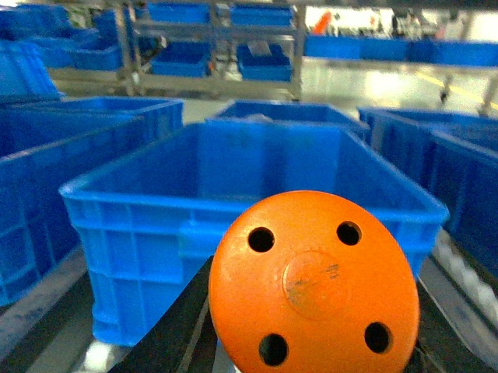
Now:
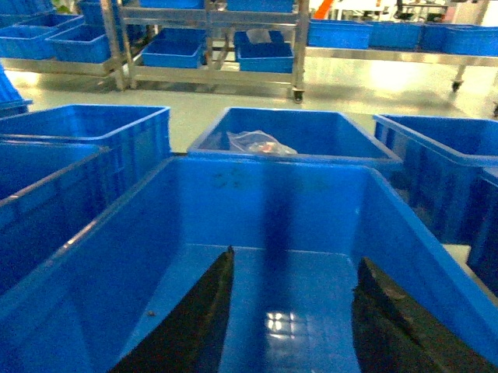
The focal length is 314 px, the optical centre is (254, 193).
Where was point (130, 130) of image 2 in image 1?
[154, 112]
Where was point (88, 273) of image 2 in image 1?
[148, 170]
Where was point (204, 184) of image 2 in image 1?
[217, 143]
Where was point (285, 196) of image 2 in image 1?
[280, 153]
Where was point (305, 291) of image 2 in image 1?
hidden
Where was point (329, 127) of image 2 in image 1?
[319, 117]
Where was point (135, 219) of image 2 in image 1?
[171, 153]
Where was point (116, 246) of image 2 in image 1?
[162, 164]
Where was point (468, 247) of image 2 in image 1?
hidden
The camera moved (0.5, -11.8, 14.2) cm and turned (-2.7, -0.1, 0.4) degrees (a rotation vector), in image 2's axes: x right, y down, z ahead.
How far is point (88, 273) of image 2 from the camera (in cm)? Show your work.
Match in image 1: (148, 170)
Lens distortion: small
Corrected for the turn = (148, 170) rotated by (2.7, 0.1, -0.4) degrees = (148, 156)
Parallax in y = 156 - 273 = -117 px
Pixels from centre = 156 - 193 = -37 px
Depth = (focal length * move down - pixels from centre * move ahead) / parallax = (314 * (-11.8) - (-37) * 14.2) / (-117) = (-3705.2 - (-525.4)) / (-117) = -3179.8 / (-117) = 27.2 cm
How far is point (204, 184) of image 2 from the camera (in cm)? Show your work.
Match in image 1: (217, 143)
Lens distortion: small
Corrected for the turn = (217, 143) rotated by (2.7, 0.1, -0.4) degrees = (217, 128)
Parallax in y = 128 - 184 = -56 px
Pixels from centre = 128 - 193 = -65 px
Depth = (focal length * move down - pixels from centre * move ahead) / parallax = (314 * (-11.8) - (-65) * 14.2) / (-56) = (-3705.2 - (-923)) / (-56) = -2782.2 / (-56) = 49.7 cm
